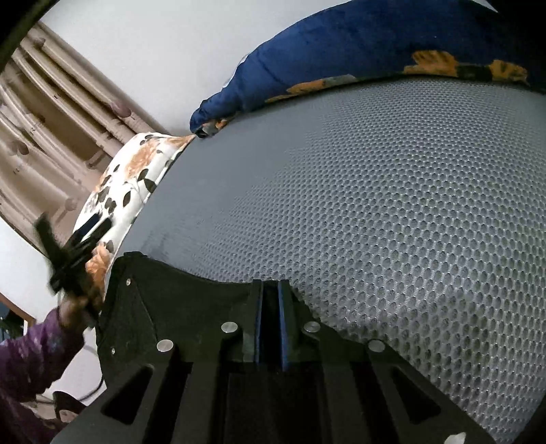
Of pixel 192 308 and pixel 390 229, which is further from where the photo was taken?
pixel 192 308

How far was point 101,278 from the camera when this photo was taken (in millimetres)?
523

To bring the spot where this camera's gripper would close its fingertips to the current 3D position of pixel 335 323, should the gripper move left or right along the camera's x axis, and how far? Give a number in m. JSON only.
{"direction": "right", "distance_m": 0.031}

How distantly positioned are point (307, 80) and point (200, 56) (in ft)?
1.242

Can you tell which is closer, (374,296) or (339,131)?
(374,296)

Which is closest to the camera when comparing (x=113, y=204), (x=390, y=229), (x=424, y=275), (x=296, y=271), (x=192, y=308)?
(x=424, y=275)

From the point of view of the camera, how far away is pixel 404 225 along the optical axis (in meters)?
0.097

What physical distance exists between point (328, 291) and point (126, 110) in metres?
1.160

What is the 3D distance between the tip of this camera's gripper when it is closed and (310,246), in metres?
0.036

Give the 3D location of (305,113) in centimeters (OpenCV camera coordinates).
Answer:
(4.3, -14.9, 23.3)

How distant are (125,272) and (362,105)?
35.3 cm

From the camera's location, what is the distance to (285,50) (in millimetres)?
203

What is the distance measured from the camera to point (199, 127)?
1.583 ft

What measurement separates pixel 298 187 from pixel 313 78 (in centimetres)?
17.3

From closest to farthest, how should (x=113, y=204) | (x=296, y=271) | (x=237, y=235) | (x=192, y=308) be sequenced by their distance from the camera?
(x=296, y=271) → (x=192, y=308) → (x=237, y=235) → (x=113, y=204)

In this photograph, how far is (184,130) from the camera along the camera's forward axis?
818 millimetres

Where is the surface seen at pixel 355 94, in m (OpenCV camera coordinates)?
(0.097, -0.159, 0.191)

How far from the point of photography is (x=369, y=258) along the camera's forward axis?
4.05 inches

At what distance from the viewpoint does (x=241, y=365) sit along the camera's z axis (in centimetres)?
6.1

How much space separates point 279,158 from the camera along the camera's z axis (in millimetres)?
208

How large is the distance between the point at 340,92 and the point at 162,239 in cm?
33.1

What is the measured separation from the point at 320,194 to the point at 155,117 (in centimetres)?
105.5

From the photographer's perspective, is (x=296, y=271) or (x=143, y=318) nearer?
(x=296, y=271)

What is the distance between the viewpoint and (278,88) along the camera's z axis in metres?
0.263

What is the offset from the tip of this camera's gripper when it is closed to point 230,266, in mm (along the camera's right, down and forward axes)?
(-34, -9, 38)

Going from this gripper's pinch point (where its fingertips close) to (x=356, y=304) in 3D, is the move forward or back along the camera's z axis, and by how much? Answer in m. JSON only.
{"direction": "back", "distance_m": 0.036}

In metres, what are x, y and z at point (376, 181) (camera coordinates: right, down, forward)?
(0.069, -0.033, 0.123)
